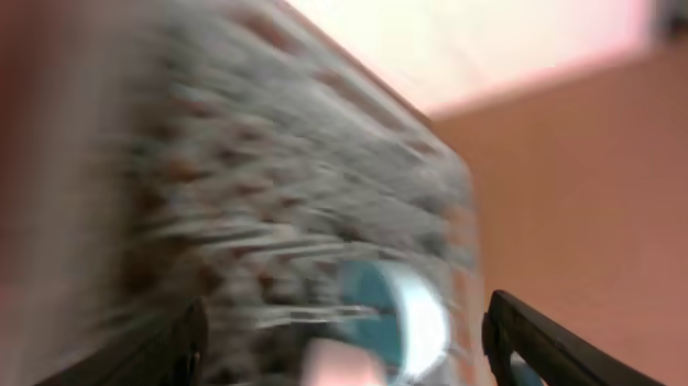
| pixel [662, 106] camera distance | 19.8 in |
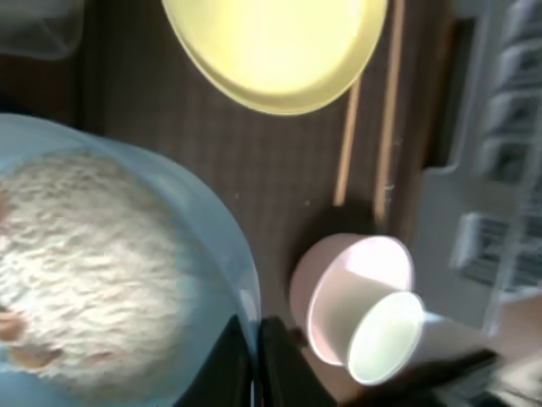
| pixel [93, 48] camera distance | 8.2 in |
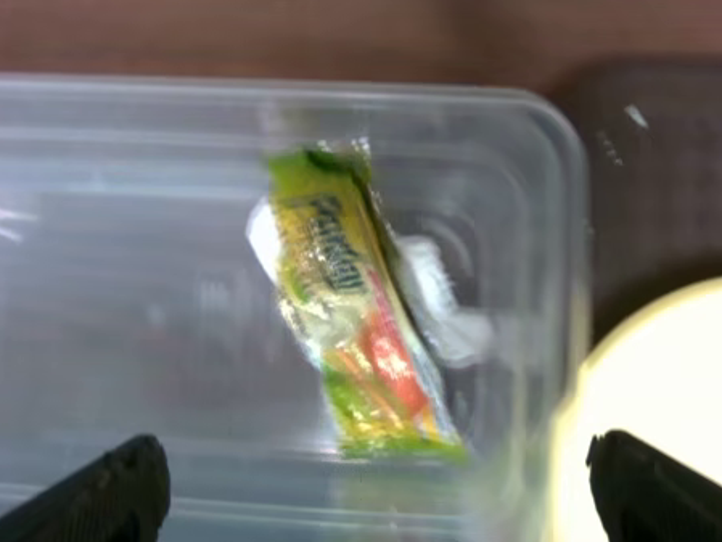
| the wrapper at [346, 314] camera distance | 7.6 in |
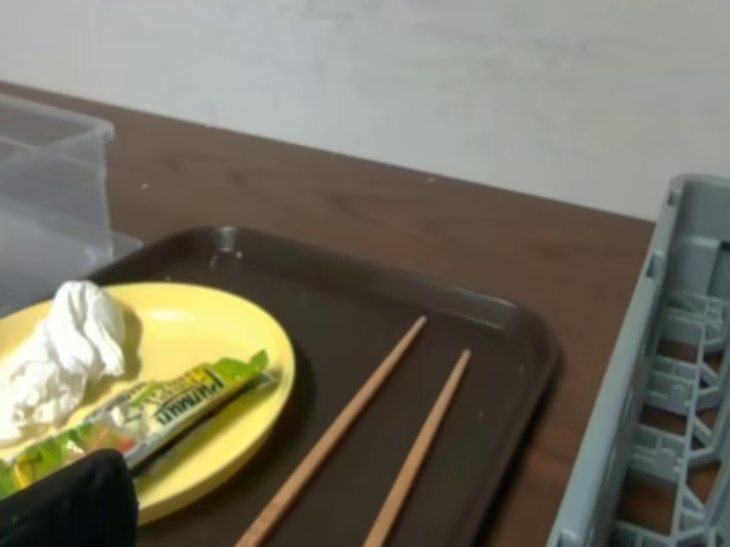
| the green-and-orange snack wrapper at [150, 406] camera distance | 13.6 in |
